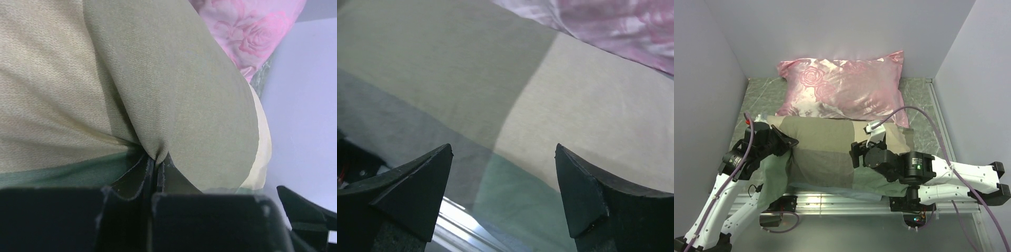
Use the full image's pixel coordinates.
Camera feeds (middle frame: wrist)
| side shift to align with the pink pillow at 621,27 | Right: 210mm. |
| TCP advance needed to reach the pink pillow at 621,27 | 303mm. |
